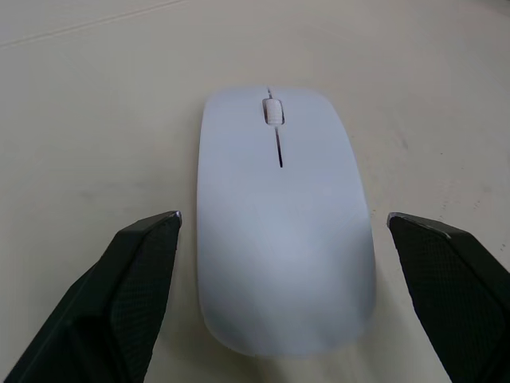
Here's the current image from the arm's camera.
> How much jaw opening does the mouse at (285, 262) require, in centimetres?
5.5
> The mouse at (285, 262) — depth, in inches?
3.6
